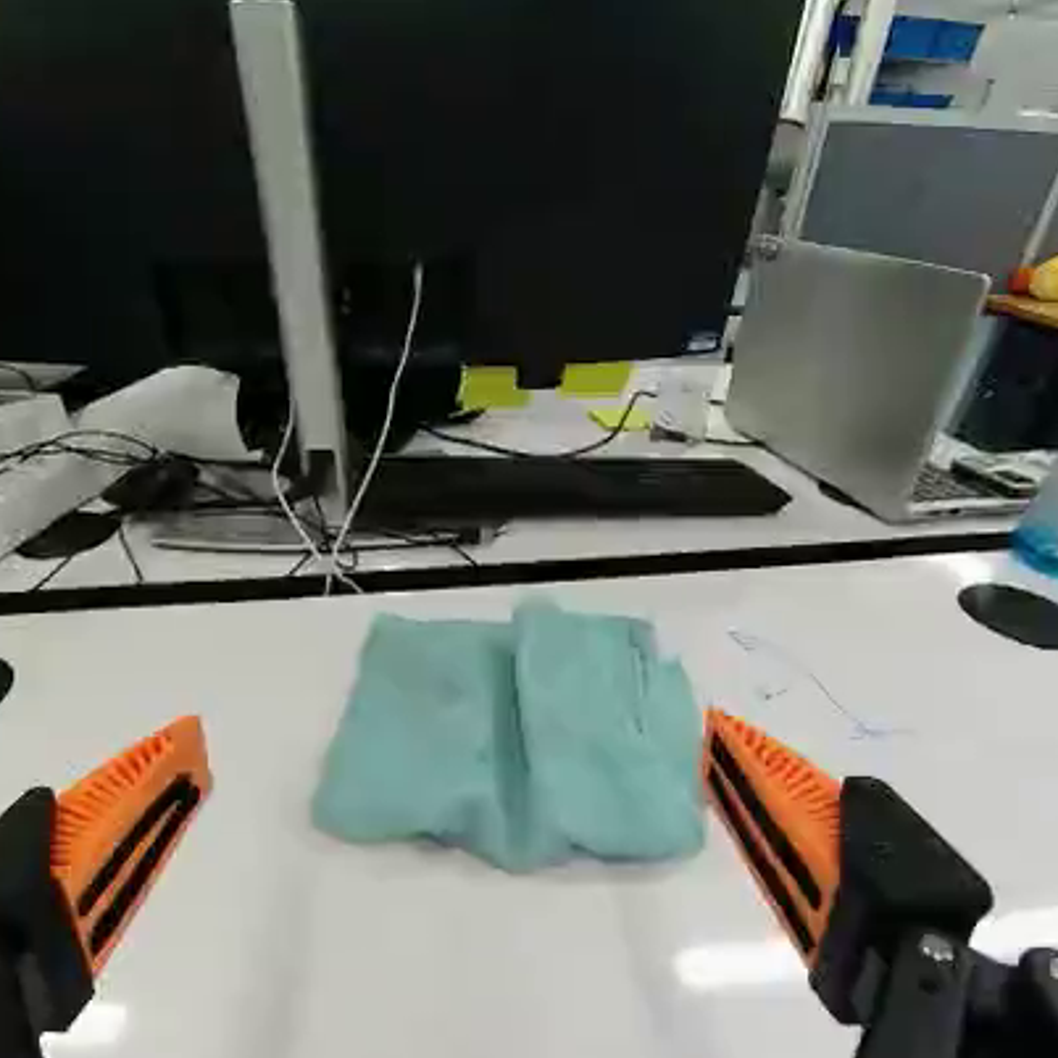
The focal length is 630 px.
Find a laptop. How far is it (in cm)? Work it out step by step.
Location: (854, 351)
Opposite edges: (867, 510), (908, 260)
Size in pixels = √((908 - 867)² + (510 - 260)²) = 253 px
Real size ≈ 23.1 cm
Depth = focal length · real size / size in pixels = 630 · 23.1 / 253 = 57.5 cm
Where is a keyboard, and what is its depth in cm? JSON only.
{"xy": [414, 488], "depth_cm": 62.1}
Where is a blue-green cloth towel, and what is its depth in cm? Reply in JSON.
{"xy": [525, 740], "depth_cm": 36.3}
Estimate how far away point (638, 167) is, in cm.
50.8
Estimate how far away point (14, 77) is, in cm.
37.8
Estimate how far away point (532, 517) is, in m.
0.643
